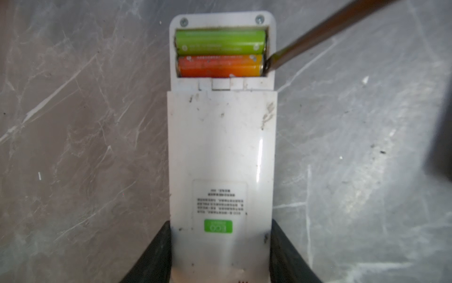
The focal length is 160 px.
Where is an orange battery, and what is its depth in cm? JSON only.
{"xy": [223, 66], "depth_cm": 7.8}
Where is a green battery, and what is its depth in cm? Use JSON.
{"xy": [195, 41], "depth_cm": 7.8}
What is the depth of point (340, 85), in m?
0.078
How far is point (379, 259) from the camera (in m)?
0.081
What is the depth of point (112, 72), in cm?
12.4
